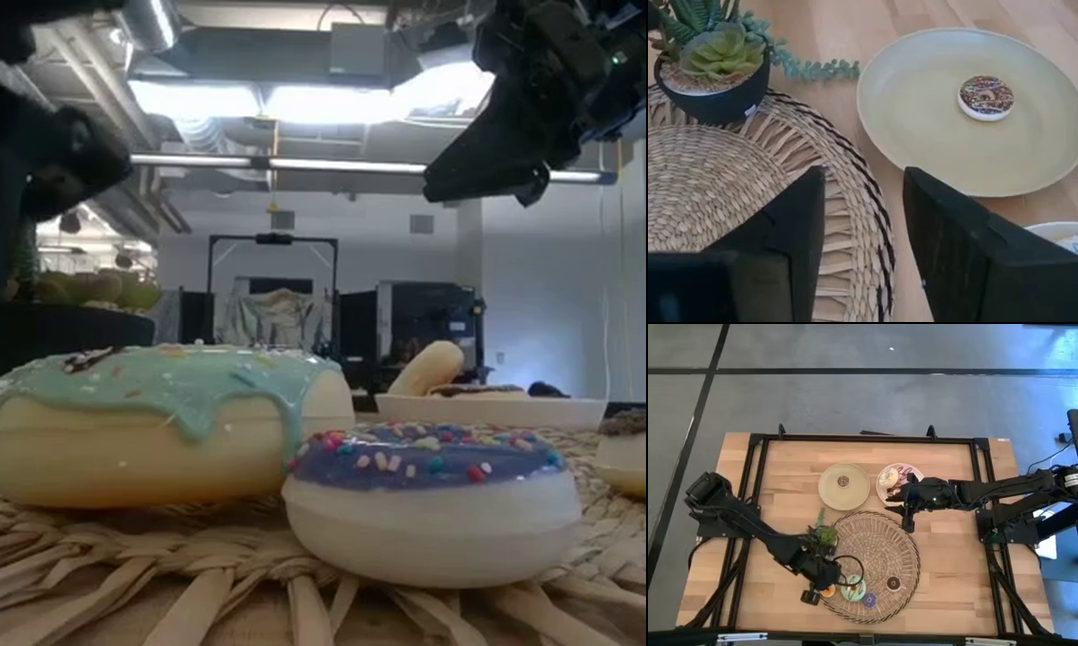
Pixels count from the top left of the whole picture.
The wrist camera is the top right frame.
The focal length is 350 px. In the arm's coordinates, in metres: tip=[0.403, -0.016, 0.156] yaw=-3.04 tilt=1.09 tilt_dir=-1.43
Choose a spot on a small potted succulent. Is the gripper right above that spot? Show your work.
Small potted succulent: pixel (712, 58)
Spot straight below the gripper: (863, 321)
Offset right in the picture ~ -0.111 m
Offset up in the picture ~ 0.173 m
Picture right, in the arm's axes = (cos(yaw), sin(yaw)) = (cos(-3.04), sin(-3.04)) = (-0.995, -0.101)
Picture up, in the arm's axes = (-sin(yaw), cos(yaw)) = (0.101, -0.995)
Move = offset right * picture right + offset up * picture up = -0.111 * (-0.995, -0.101) + 0.173 * (0.101, -0.995) = (0.128, -0.161) m
New position = tip + move = (0.403, -0.016) + (0.128, -0.161) = (0.531, -0.177) m
Distance to move = sqrt(0.128**2 + (-0.161)**2) = 0.206 m
Lined up (within 0.02 m)? 0.206 >= 0.02, so no
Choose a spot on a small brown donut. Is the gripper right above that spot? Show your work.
Small brown donut: pixel (985, 96)
Spot straight below the gripper: (863, 321)
Offset right in the picture ~ 0.123 m
Offset up in the picture ~ 0.177 m
Picture right, in the arm's axes = (cos(yaw), sin(yaw)) = (cos(-3.04), sin(-3.04)) = (-0.995, -0.101)
Picture up, in the arm's axes = (-sin(yaw), cos(yaw)) = (0.101, -0.995)
Move = offset right * picture right + offset up * picture up = 0.123 * (-0.995, -0.101) + 0.177 * (0.101, -0.995) = (-0.105, -0.189) m
New position = tip + move = (0.403, -0.016) + (-0.105, -0.189) = (0.298, -0.205) m
Distance to move = sqrt((-0.105)**2 + (-0.189)**2) = 0.216 m
Lined up (within 0.02 m)? 0.216 >= 0.02, so no
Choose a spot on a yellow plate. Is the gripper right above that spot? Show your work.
Yellow plate: pixel (939, 144)
Spot straight below the gripper: (863, 321)
Offset right in the picture ~ 0.075 m
Offset up in the picture ~ 0.136 m
Picture right, in the arm's axes = (cos(yaw), sin(yaw)) = (cos(-3.04), sin(-3.04)) = (-0.995, -0.101)
Picture up, in the arm's axes = (-sin(yaw), cos(yaw)) = (0.101, -0.995)
Move = offset right * picture right + offset up * picture up = 0.075 * (-0.995, -0.101) + 0.136 * (0.101, -0.995) = (-0.061, -0.143) m
New position = tip + move = (0.403, -0.016) + (-0.061, -0.143) = (0.342, -0.159) m
Distance to move = sqrt((-0.061)**2 + (-0.143)**2) = 0.155 m
Lined up (within 0.02 m)? 0.155 >= 0.02, so no
